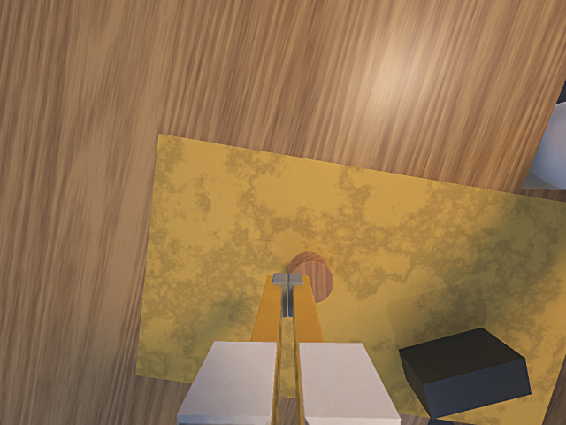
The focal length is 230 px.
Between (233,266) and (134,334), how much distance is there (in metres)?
0.130

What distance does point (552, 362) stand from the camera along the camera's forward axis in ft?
0.806

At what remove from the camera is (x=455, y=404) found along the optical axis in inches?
7.99

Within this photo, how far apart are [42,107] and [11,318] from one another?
0.218 m

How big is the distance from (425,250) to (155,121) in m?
0.291

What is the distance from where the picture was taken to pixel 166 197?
0.223 metres

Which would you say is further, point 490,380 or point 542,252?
point 542,252

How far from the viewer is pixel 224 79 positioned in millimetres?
213

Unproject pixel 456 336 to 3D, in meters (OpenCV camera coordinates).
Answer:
(0.180, 0.128, 0.238)

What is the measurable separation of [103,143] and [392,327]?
0.341m

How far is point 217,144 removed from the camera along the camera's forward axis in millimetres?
217

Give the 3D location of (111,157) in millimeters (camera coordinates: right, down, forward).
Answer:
(-165, -53, 221)

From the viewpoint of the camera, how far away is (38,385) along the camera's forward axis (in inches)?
9.86

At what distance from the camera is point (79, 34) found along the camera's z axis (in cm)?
20.8

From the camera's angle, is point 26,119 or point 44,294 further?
point 44,294

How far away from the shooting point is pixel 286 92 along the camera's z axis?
0.705 feet
